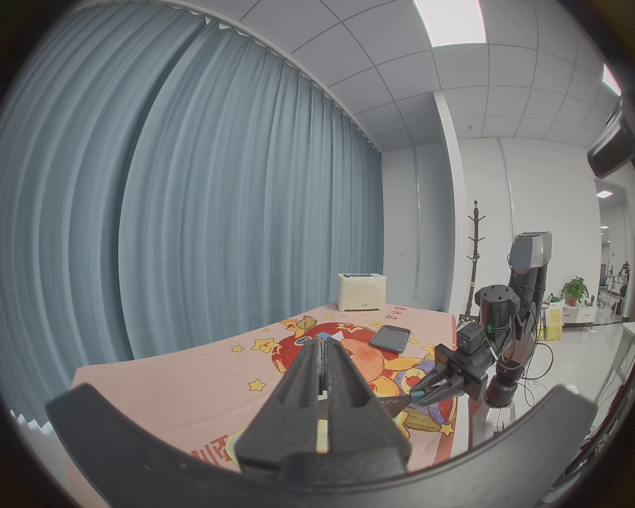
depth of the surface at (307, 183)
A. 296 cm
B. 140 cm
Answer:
B
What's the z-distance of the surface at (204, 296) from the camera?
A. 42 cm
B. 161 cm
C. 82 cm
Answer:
C
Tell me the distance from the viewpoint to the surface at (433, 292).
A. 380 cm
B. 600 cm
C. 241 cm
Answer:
C
